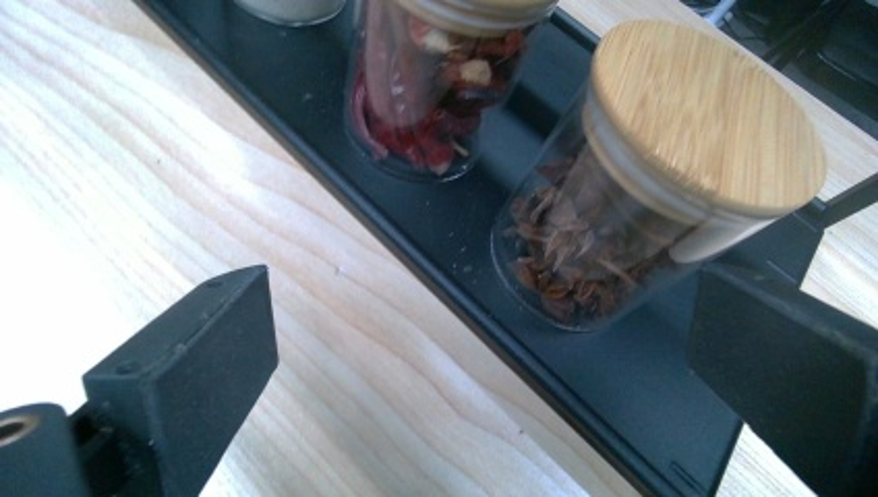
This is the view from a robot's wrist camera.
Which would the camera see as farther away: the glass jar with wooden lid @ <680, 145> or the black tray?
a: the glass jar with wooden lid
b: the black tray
b
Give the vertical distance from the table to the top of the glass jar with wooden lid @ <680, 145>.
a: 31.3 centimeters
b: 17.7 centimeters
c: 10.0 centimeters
c
